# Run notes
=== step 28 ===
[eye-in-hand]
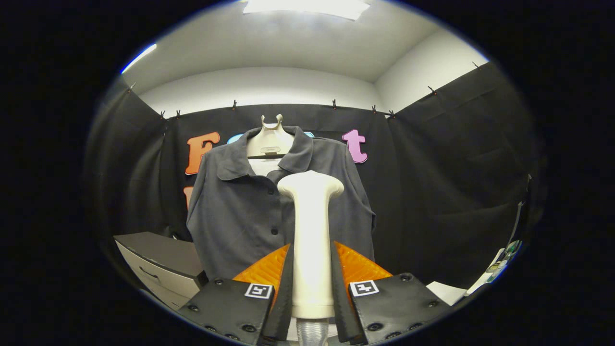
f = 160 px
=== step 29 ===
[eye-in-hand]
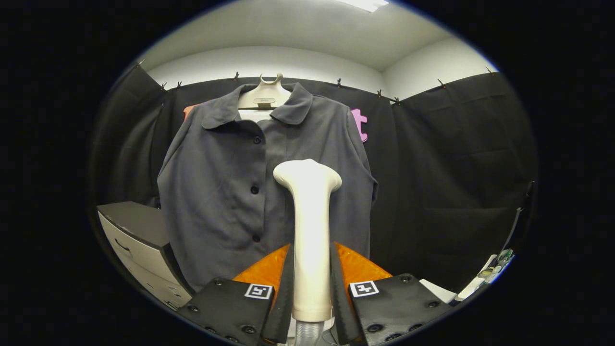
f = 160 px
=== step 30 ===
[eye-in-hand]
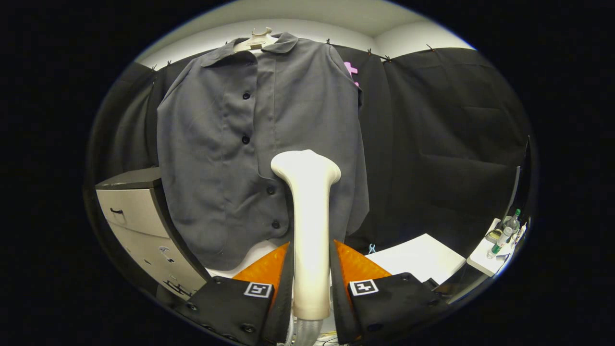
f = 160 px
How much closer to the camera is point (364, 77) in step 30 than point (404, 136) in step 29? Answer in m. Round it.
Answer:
0.17 m
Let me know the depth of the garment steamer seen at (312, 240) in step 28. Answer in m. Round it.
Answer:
0.12 m
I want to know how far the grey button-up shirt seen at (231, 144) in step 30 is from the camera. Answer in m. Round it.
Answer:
0.24 m
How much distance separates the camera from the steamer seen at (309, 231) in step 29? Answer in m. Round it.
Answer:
0.13 m
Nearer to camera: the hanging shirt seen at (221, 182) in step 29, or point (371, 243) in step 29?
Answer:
the hanging shirt seen at (221, 182) in step 29
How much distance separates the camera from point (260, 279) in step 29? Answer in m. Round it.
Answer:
0.08 m
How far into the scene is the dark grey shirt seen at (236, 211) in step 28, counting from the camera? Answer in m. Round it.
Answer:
0.30 m
